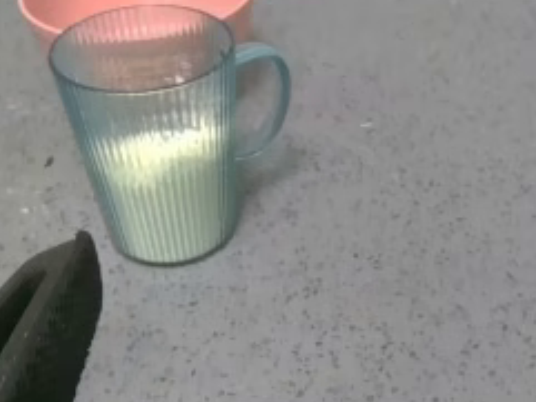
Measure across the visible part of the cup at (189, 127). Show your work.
Real span ≈ 12.3 cm
Opposite edges: (147, 4), (227, 238)
Apparent span = √((227 - 147)² + (238 - 4)²) = 247 px
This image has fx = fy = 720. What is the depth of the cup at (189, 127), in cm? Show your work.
Distance from the camera = focal length × real span / apparent span = 720 × 12.3 / 247 = 35.9 cm
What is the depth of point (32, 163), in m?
0.453
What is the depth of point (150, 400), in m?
0.328
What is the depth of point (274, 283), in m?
0.379
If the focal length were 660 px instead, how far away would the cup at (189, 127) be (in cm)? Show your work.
Distance from the camera = focal length × real span / apparent span = 660 × 12.3 / 247 = 32.9 cm
